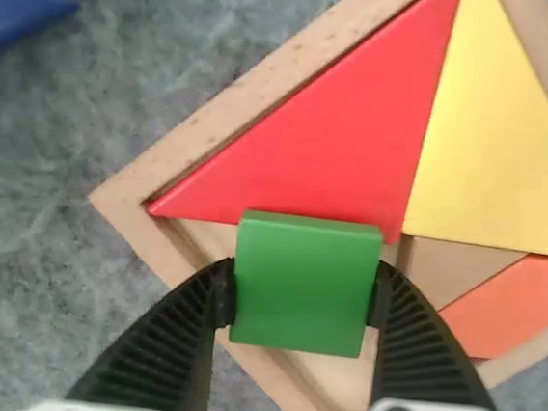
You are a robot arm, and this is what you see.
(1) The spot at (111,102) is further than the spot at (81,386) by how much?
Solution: Around 48mm, I think.
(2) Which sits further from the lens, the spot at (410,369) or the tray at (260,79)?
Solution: The tray at (260,79) is the farther one.
